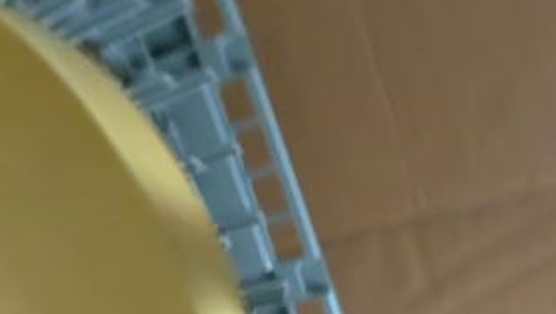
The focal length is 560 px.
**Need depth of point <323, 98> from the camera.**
51.9 cm.

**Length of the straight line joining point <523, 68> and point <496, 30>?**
3.8 cm.

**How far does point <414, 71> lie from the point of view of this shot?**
48.4 cm.

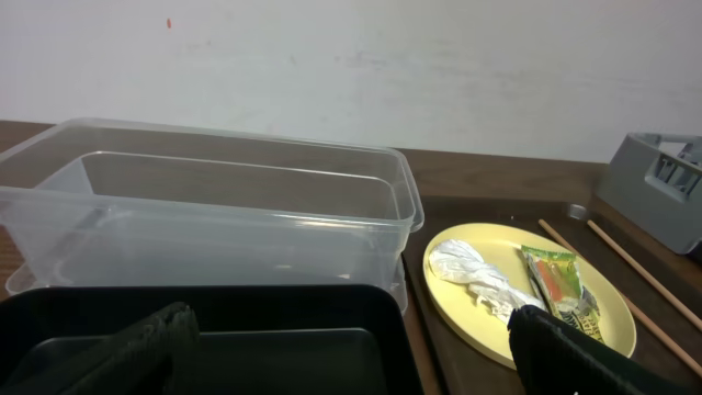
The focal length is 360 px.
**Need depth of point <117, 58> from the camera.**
51.0 cm.

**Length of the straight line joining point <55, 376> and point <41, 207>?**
24.0 cm.

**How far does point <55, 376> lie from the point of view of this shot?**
5.8 cm.

